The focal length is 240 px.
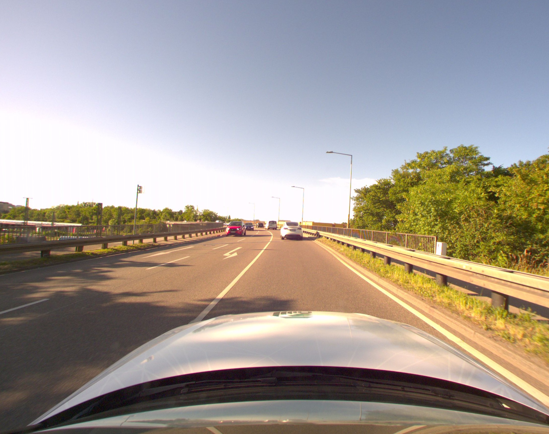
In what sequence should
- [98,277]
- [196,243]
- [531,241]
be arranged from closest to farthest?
[98,277] < [531,241] < [196,243]

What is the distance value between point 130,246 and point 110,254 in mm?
1982

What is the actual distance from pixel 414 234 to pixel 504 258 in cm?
495

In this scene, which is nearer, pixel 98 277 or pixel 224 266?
pixel 98 277

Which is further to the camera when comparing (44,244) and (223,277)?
(44,244)

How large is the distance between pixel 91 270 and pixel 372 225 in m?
19.2

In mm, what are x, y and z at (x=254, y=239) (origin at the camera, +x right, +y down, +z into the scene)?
(-1685, 1963, 20761)

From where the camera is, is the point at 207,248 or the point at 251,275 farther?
the point at 207,248

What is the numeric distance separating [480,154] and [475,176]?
2728 millimetres

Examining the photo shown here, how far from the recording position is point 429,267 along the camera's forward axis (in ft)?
15.3

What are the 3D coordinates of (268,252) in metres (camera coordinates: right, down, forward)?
(-0.26, 1.81, 12.42)

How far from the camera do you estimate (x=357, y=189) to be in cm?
2437

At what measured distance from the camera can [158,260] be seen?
9907mm

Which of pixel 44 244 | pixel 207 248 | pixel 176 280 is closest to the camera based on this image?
pixel 176 280

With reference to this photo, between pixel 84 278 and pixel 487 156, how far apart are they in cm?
2827

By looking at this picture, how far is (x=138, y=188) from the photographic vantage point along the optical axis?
562 inches

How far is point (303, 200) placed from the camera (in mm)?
49132

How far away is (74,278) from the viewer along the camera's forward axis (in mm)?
6826

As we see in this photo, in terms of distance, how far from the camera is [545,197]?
8.74 meters

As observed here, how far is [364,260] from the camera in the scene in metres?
8.25

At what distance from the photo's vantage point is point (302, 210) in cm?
4891

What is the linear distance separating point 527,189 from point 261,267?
12776mm

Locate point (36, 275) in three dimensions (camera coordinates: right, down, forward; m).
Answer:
(-6.67, 1.64, 7.17)
